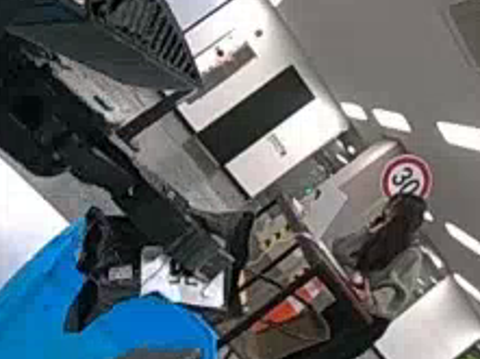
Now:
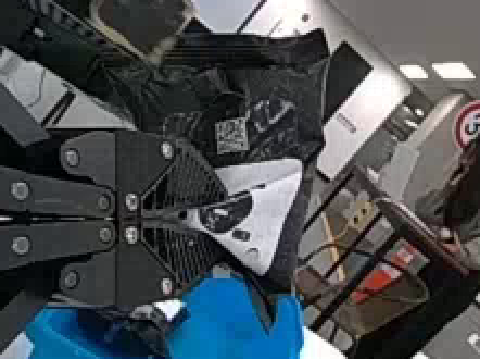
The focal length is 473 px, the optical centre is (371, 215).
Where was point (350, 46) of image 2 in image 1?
[297, 72]
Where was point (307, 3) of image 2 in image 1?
[263, 19]
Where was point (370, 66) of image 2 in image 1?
[312, 95]
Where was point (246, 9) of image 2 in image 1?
[201, 10]
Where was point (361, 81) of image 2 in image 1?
[301, 108]
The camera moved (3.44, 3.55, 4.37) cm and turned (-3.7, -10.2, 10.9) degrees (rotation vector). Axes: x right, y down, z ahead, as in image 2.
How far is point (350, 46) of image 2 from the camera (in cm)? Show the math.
Same point in image 1: (297, 72)
Lens distortion: small
Without the rotation = (297, 72) rotated by (3.7, 10.2, -10.9) degrees = (352, 50)
Parallax in y = 50 - 46 = 4 px, too small to triangulate
Depth by eye ~ 703.3 cm
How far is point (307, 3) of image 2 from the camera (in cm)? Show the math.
Same point in image 1: (263, 19)
Lens distortion: small
Without the rotation = (263, 19) rotated by (3.7, 10.2, -10.9) degrees = (309, 5)
Parallax in x = 309 - 307 = 2 px, too small to triangulate
Depth by eye ~ 679.6 cm
